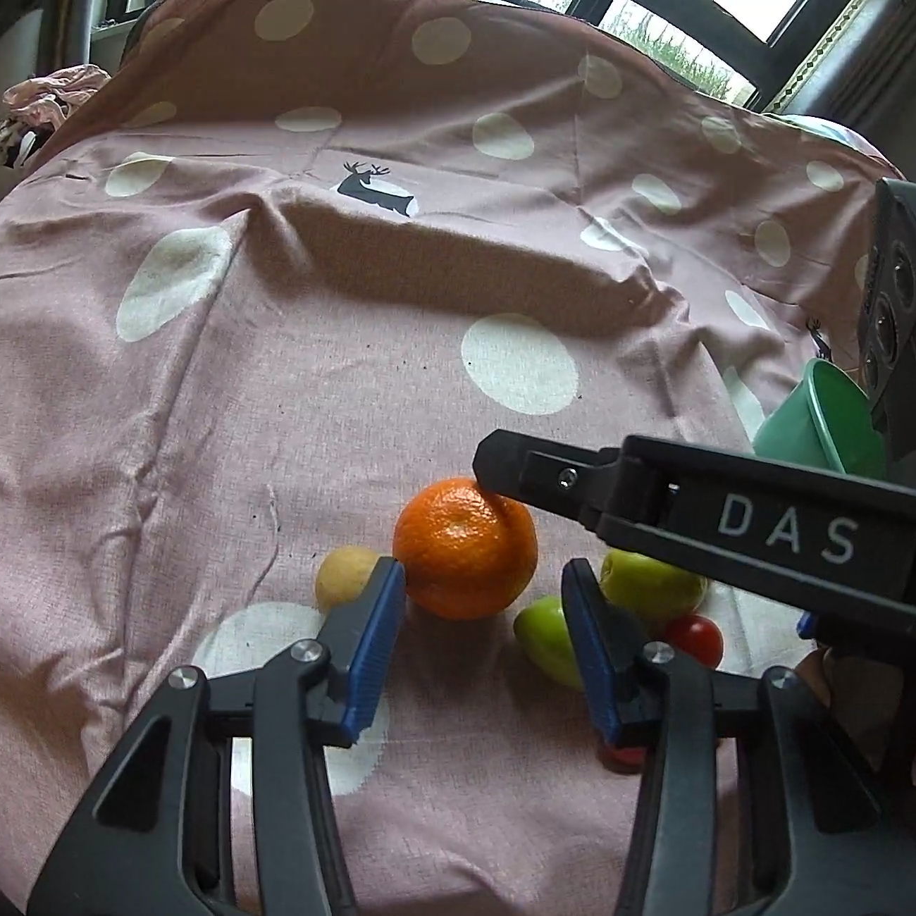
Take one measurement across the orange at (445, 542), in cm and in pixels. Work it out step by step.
Real size: about 4.3 cm
Opposite edges: (398, 520), (527, 582)
Size in pixels = sqrt((527 - 398)^2 + (582 - 520)^2) = 143 px
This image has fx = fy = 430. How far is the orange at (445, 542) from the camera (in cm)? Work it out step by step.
Distance from the camera = focal length * real size / size in pixels = 430 * 4.3 / 143 = 12.9 cm
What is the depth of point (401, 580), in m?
0.113
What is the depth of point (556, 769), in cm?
12.3
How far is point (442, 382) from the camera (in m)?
0.198
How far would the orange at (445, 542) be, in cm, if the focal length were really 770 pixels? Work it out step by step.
Distance from the camera = focal length * real size / size in pixels = 770 * 4.3 / 143 = 23.2 cm
